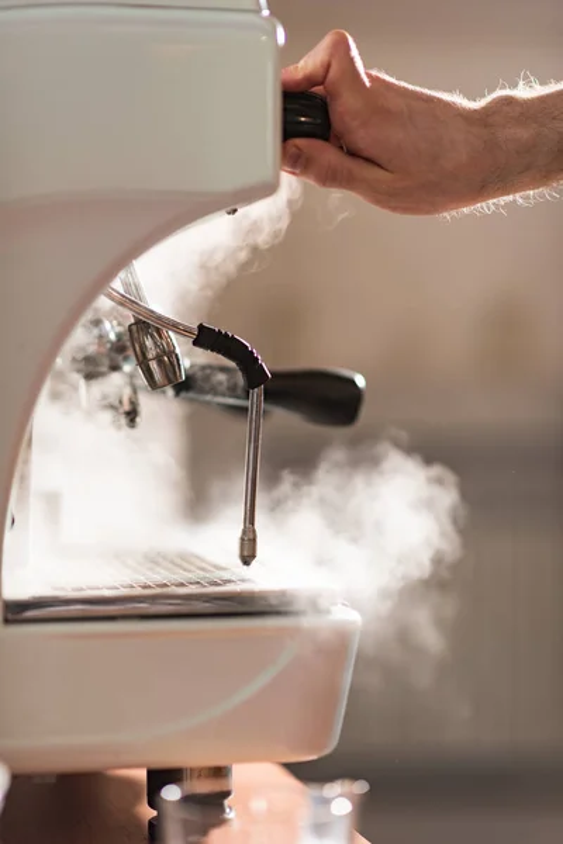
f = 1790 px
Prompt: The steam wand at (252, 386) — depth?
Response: approx. 42.9in

